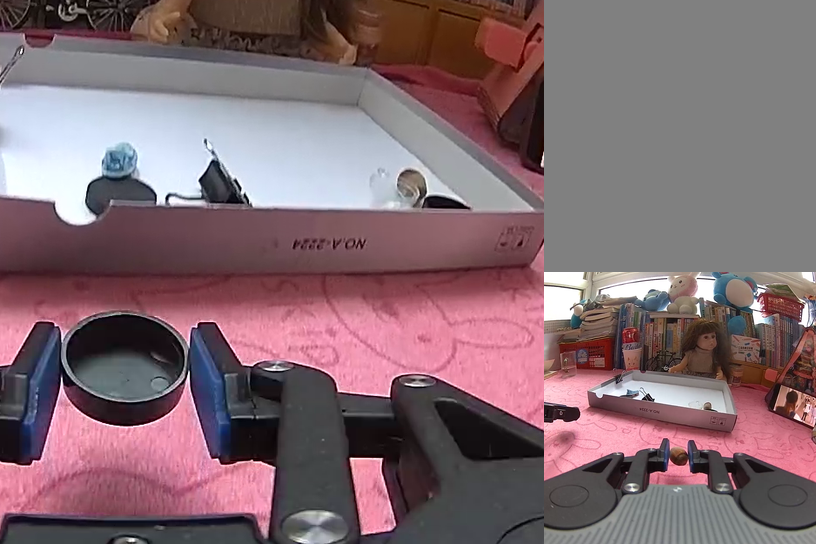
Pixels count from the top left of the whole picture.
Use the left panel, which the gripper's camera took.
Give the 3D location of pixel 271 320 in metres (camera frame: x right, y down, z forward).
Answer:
(0.000, 0.020, 0.262)

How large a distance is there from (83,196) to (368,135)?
247 mm

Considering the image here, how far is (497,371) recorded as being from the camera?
0.275 meters

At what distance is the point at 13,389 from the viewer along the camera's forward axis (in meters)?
0.106

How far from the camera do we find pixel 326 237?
0.285 m

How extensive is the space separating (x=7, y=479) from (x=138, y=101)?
311 mm

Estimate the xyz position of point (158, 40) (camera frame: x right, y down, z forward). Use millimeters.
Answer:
(-79, -166, 440)

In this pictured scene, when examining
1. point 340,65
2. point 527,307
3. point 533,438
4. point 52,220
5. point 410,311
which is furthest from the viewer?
point 340,65

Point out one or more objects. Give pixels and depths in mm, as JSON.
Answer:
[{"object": "black cap", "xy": [125, 367], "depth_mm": 162}, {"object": "grey tray", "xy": [256, 244], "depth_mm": 273}]

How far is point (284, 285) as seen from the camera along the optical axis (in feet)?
0.931

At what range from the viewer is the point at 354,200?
1.230ft

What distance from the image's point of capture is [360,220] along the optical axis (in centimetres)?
28.8

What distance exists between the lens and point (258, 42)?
0.526 m

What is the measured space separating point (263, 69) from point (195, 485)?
361 mm

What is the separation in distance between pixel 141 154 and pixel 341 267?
13.5cm

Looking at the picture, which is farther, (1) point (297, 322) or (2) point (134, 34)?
(2) point (134, 34)

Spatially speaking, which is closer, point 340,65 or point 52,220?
point 52,220

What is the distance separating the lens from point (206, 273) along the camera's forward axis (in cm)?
27.3
